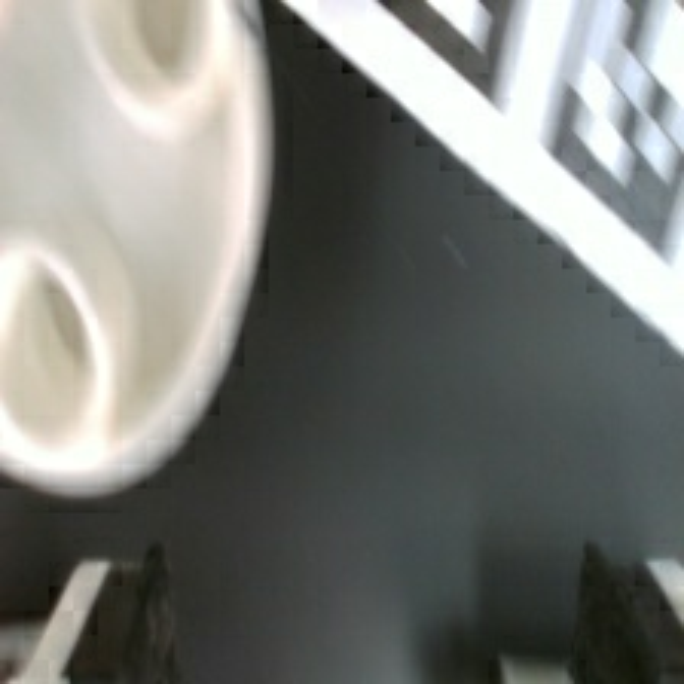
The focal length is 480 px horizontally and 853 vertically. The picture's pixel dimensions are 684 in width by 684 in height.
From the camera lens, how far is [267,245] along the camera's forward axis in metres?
0.145

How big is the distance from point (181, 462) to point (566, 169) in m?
0.129

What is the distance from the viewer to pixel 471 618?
171mm

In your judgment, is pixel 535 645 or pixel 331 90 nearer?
pixel 331 90

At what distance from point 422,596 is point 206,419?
0.268ft

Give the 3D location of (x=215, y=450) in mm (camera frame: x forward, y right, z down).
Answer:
(157, -43, 21)

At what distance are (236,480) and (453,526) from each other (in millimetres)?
74

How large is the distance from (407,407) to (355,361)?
0.019 meters

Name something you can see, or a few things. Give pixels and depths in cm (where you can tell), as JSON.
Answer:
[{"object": "seat", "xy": [108, 215]}, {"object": "marker board", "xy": [551, 123], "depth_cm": 13.9}]

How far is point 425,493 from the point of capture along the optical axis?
162 millimetres

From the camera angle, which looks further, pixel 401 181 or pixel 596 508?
pixel 596 508

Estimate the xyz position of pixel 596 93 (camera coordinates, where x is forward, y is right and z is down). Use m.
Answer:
(0.138, 0.071, -0.039)

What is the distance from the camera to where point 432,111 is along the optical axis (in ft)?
0.451

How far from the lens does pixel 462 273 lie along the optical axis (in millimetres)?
148

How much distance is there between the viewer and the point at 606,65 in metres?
0.137

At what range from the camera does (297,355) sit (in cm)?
15.2

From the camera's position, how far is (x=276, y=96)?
0.137m

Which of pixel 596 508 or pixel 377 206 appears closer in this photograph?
pixel 377 206
